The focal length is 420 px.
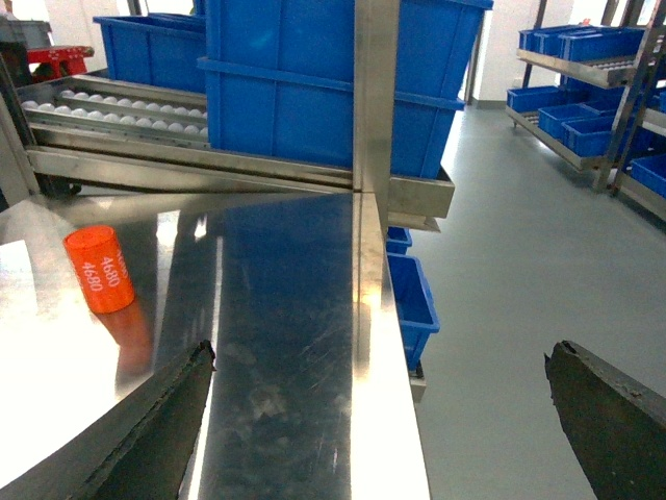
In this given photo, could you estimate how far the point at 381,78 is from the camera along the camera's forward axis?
0.640m

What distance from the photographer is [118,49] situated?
113.7cm

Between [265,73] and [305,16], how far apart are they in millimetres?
113

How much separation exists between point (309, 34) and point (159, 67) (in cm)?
67.3

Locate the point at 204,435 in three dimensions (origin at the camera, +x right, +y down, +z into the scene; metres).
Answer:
(-0.103, 0.135, 0.315)

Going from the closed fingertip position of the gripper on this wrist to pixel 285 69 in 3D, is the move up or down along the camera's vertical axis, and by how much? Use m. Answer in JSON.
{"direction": "up", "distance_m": 0.356}

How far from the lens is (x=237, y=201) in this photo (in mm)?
708

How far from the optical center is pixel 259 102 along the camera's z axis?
757 millimetres

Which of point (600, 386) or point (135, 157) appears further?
point (135, 157)

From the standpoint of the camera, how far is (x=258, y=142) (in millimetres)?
797

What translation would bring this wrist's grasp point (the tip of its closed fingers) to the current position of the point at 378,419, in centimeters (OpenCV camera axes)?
(2.1, 10.3, 22.5)

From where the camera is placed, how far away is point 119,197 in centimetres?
72.1

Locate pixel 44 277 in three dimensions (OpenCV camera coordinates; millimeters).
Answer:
(-360, 23, 502)

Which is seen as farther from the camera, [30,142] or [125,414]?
[30,142]

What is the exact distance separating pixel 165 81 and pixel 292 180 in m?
0.682

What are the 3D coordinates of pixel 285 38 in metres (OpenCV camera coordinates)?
(-0.092, -0.375, 0.700)

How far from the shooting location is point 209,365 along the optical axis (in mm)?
104

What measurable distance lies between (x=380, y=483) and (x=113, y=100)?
1.160 m

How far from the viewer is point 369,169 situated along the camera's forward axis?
71.7 cm

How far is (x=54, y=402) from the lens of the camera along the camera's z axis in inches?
13.49

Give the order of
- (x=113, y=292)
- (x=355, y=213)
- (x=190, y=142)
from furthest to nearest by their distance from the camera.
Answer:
(x=190, y=142)
(x=355, y=213)
(x=113, y=292)

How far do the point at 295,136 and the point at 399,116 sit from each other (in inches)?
7.76

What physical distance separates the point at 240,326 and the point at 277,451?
0.153 meters

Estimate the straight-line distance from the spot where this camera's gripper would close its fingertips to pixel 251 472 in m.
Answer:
0.237

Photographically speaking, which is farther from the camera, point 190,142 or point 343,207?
point 190,142

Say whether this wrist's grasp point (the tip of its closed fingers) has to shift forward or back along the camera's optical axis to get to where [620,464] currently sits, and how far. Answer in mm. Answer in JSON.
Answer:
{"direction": "back", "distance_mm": 25}

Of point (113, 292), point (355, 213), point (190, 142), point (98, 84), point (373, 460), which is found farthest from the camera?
point (98, 84)
